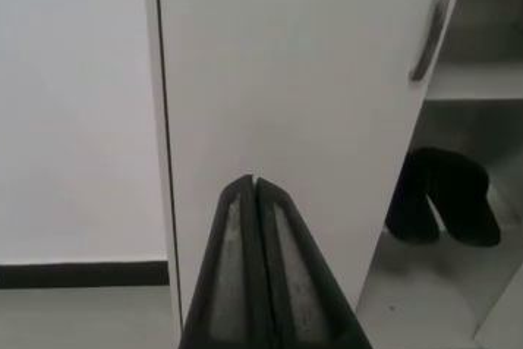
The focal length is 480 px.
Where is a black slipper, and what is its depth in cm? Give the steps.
Pixel: (459, 179)
Endpoints: (436, 208), (488, 181)
Apparent span = √((488 − 436)² + (208 − 181)²) = 59 px
Actual span ≈ 8.2 cm
Distance = focal length × actual span / apparent span = 480 × 8.2 / 59 = 66.7 cm
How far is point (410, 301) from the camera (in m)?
0.773
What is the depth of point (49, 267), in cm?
90.5
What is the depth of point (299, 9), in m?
0.362
